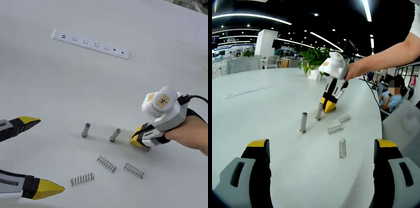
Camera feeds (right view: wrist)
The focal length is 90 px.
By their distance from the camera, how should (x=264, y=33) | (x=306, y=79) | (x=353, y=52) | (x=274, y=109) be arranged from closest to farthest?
(x=274, y=109) → (x=306, y=79) → (x=353, y=52) → (x=264, y=33)

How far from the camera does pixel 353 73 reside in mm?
271

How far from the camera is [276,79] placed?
1.949ft

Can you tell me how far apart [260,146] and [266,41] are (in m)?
6.22

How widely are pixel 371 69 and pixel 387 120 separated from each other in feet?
0.78

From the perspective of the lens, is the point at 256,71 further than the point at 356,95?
Yes

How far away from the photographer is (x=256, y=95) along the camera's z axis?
1.139 feet

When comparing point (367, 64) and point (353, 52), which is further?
point (353, 52)

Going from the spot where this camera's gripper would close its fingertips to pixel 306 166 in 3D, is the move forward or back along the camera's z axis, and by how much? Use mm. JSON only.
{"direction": "forward", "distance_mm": 33}

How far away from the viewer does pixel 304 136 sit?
222 millimetres

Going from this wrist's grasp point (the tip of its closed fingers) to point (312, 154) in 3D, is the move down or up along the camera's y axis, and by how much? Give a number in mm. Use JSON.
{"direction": "down", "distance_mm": 55}

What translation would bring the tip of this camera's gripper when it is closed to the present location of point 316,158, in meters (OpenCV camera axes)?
(-0.009, 0.061, 0.053)

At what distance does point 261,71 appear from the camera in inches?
30.27

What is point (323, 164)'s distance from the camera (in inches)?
6.26

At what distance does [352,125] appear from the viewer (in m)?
0.29

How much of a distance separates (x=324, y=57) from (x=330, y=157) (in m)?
0.66

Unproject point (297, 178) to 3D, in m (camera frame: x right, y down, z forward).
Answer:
(-0.035, 0.134, 0.122)

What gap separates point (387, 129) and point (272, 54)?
6158 mm

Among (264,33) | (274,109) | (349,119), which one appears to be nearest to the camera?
(274,109)

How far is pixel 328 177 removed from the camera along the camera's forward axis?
13.3 centimetres

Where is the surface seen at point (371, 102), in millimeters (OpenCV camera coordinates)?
(384, -6, 553)

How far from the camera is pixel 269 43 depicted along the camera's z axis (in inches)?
164.79

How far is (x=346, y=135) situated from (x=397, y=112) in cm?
25.3

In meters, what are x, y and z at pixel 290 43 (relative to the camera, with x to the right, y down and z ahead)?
(-1.927, -4.340, 5.467)

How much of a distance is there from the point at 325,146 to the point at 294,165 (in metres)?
0.09

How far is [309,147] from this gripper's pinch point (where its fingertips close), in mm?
93

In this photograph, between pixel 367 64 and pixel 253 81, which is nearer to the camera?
pixel 367 64
